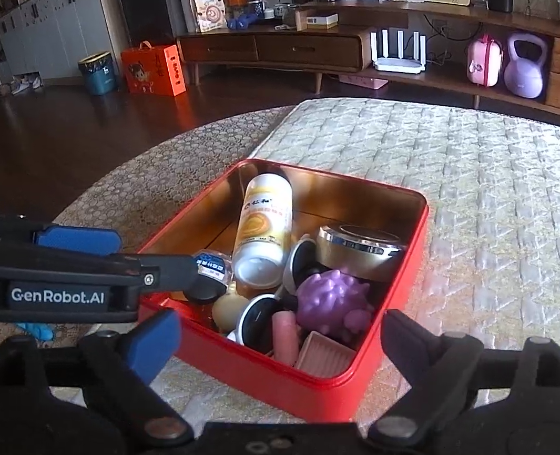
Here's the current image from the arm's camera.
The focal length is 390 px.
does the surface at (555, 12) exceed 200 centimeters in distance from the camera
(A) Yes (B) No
B
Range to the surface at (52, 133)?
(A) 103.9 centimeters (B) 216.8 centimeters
B
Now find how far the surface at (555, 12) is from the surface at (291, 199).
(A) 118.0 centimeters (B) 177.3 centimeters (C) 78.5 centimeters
B
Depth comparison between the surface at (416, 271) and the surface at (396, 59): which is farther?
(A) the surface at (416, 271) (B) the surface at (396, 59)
B
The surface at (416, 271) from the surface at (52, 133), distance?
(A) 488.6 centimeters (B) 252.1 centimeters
B
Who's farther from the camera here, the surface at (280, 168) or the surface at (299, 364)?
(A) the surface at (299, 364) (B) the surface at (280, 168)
B
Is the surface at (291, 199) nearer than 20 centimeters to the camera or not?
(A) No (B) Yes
A
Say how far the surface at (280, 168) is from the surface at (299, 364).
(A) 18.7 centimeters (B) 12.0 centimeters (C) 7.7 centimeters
A
